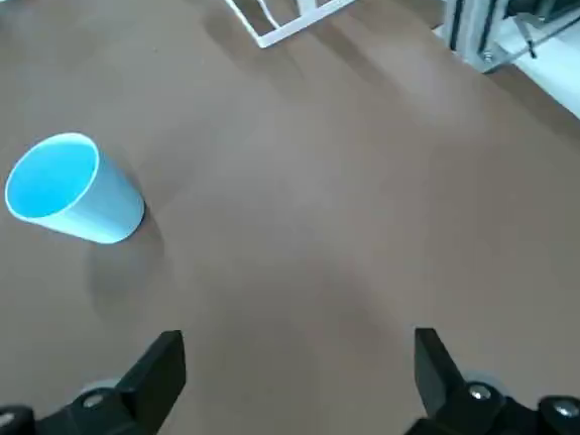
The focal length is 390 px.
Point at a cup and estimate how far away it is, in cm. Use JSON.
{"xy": [66, 188], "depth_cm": 34.3}
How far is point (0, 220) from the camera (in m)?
0.388
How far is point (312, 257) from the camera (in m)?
0.322
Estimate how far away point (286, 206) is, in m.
0.346
